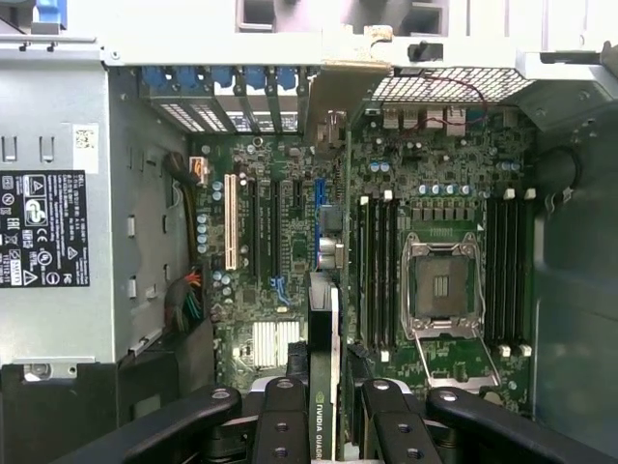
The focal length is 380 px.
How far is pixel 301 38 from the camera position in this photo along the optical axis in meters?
0.20

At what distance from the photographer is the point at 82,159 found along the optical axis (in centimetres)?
20.7

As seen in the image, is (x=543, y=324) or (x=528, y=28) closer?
(x=543, y=324)

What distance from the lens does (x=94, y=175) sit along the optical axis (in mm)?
207

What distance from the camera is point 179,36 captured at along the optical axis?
0.655 feet

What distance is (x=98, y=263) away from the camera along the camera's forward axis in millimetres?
210

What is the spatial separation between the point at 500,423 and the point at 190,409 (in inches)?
2.84

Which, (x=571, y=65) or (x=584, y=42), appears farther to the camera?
(x=584, y=42)

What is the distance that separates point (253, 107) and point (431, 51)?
125 millimetres

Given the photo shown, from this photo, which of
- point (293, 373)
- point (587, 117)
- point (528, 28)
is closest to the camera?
point (293, 373)

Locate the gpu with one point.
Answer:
(327, 386)

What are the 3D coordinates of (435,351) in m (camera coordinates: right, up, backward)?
(0.123, -0.111, -0.366)

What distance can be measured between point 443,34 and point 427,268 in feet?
0.75

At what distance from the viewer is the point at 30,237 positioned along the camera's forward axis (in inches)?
8.15

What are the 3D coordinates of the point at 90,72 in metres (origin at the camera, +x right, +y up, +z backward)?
(-0.119, 0.089, -0.205)

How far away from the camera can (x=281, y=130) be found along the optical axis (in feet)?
1.11

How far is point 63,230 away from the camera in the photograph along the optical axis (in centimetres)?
20.8

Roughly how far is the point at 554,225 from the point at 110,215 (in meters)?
0.36
